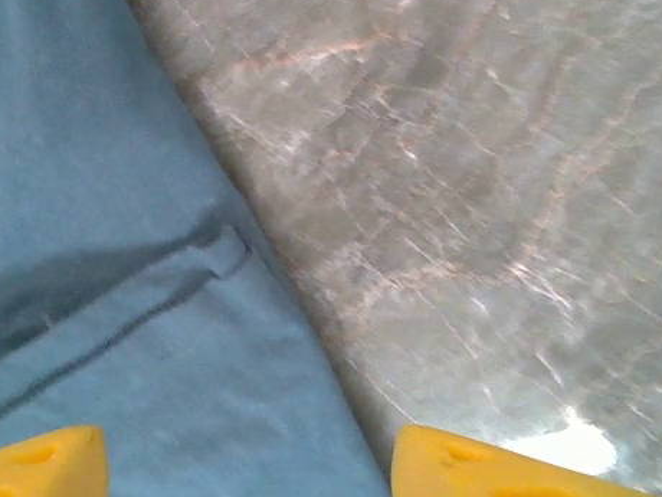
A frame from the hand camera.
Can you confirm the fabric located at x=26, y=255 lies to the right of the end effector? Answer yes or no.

No

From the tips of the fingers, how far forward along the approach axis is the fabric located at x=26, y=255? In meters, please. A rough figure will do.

0.09 meters

